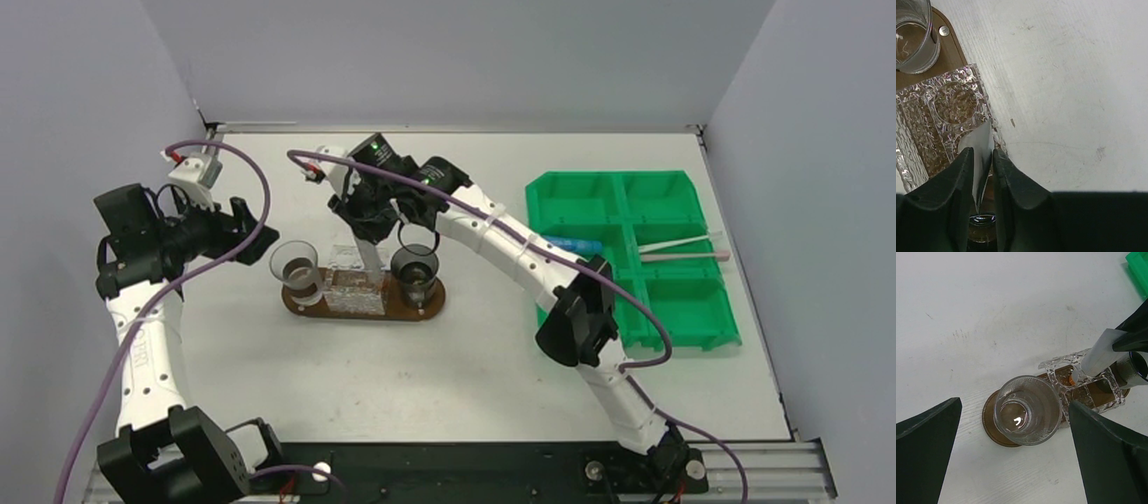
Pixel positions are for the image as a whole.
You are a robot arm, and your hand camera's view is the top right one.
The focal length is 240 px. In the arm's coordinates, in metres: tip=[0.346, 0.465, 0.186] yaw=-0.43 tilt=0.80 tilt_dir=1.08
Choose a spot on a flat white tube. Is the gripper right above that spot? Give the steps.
Flat white tube: pixel (979, 155)
Spot straight below the gripper: (982, 154)
Offset right in the picture ≈ -0.002 m
Offset up in the picture ≈ 0.002 m
Picture right, in the arm's axes = (cos(yaw), sin(yaw)) = (cos(-0.43), sin(-0.43)) = (0.909, -0.417)
Picture up, in the arm's axes = (-sin(yaw), cos(yaw)) = (0.417, 0.909)
Move = offset right × picture right + offset up × picture up = -0.002 × (0.909, -0.417) + 0.002 × (0.417, 0.909) = (-0.001, 0.003) m
Goal = tip + move = (0.346, 0.465) + (-0.001, 0.003) = (0.345, 0.468) m
Length of the move = √((-0.001)² + 0.003²) = 0.003 m
Lined up (within 0.02 m)? 0.003 < 0.02, so yes
